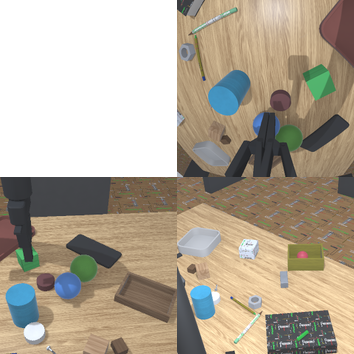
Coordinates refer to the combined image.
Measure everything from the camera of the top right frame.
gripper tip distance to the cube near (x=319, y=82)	10.8 centimeters
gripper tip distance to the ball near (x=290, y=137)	11.5 centimeters
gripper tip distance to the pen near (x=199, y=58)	21.7 centimeters
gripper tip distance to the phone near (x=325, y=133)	22.8 centimeters
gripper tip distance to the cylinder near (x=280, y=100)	8.7 centimeters
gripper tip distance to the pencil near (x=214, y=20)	22.1 centimeters
